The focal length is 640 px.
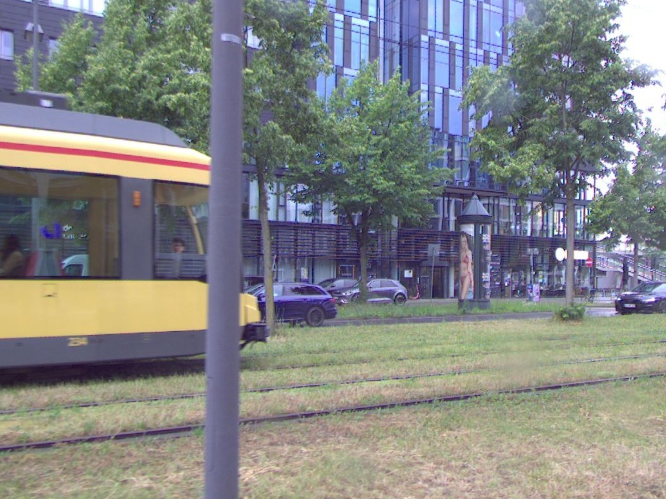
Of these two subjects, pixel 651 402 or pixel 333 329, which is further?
pixel 333 329

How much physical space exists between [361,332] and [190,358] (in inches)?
231

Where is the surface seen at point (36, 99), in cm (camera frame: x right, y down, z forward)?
(-365, -177, 802)

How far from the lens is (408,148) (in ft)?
94.4

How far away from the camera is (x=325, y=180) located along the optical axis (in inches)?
1185

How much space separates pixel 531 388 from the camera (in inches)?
296

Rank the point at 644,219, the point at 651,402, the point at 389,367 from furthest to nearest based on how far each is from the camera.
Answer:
the point at 644,219 > the point at 389,367 > the point at 651,402

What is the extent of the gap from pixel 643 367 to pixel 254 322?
571 cm

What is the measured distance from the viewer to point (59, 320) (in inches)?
301

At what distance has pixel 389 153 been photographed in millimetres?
29717

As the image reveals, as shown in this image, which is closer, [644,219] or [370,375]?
[370,375]

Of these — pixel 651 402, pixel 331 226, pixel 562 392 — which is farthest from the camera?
pixel 331 226

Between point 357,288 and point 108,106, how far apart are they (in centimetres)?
2194

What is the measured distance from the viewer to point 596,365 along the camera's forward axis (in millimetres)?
9125

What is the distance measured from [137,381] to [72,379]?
2.84 ft

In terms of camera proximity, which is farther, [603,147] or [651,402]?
[603,147]

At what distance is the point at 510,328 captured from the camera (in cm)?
1592

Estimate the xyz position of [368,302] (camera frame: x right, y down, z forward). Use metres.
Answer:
(1.48, 2.10, 25.89)

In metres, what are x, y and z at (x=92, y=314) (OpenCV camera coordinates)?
(-2.94, 0.77, 7.86)

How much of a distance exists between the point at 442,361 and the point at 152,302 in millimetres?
4370

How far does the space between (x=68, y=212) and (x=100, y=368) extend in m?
2.19

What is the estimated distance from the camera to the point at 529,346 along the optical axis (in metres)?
11.5

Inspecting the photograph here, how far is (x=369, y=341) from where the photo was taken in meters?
12.6
